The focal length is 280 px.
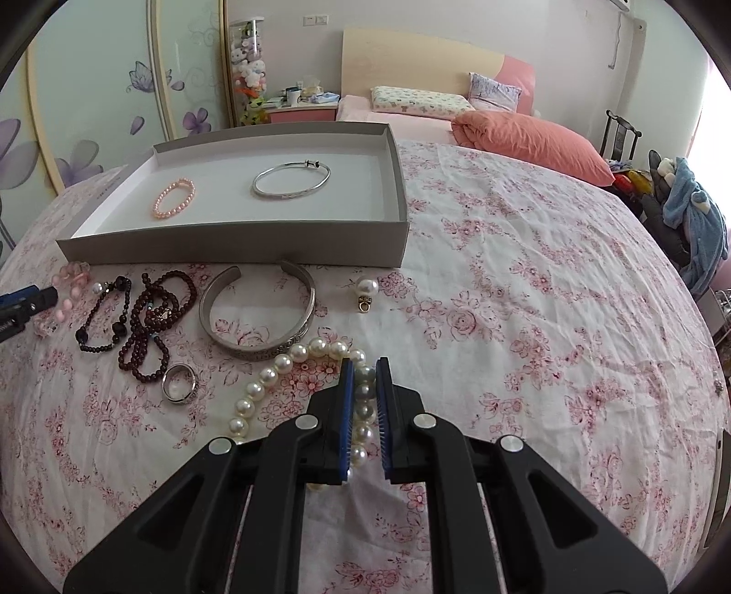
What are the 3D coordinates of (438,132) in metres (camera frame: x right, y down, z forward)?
(0.374, -0.836, 1.230)

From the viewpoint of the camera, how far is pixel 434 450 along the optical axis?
0.07 metres

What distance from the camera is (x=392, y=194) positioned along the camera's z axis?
213 millimetres

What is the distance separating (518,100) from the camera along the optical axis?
1541 millimetres

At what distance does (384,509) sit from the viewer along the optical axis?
0.09 meters

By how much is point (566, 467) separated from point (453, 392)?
0.08 m

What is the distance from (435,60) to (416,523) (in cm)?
227.5

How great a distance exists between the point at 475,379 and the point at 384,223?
0.09 meters

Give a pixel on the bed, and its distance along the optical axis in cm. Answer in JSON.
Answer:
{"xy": [526, 283], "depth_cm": 17.3}

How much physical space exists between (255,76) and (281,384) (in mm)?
2149

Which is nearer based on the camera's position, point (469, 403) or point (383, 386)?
point (383, 386)

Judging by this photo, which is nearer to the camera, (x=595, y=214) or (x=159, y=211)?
(x=159, y=211)

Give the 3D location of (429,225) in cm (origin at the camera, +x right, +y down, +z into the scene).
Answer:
(4.9, -5.4, 20.7)

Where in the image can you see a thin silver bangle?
(293, 182)

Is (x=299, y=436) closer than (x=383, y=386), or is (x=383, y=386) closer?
(x=299, y=436)

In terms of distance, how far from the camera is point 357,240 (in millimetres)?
155

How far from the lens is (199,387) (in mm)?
118

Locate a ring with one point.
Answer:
(179, 383)

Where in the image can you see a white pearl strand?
[299, 352]

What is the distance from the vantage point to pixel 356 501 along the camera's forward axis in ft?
0.30

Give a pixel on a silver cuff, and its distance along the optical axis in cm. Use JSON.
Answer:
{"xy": [258, 315], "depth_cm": 14.8}

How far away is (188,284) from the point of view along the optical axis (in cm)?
15.7

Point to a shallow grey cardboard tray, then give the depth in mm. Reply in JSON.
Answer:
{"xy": [229, 242], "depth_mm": 154}
